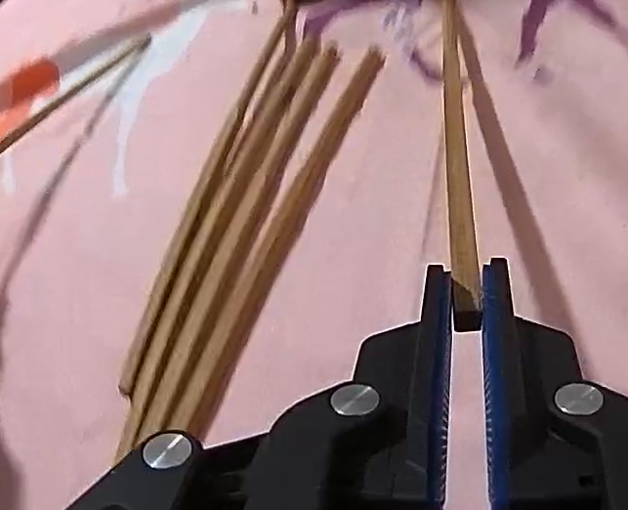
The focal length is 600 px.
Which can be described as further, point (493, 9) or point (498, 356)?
point (493, 9)

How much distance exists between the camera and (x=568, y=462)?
0.067 m

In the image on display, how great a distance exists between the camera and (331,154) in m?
0.225

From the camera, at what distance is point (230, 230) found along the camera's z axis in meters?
0.215

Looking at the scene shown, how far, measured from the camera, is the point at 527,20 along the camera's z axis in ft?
0.764

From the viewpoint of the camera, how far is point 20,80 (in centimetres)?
36.1

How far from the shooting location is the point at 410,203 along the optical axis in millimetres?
196

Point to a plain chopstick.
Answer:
[455,129]

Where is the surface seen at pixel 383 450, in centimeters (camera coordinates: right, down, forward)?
(0.8, 2.5, 7.4)

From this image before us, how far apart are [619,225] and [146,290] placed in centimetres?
16.1

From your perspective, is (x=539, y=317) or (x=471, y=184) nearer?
(x=539, y=317)

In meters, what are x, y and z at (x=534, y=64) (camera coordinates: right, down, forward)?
(0.085, -0.073, 0.214)

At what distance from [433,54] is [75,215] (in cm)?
17.5

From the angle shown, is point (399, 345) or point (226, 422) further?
point (226, 422)

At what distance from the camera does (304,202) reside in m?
0.215

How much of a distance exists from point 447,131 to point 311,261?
6.5 cm

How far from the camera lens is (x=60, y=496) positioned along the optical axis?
17.1 centimetres
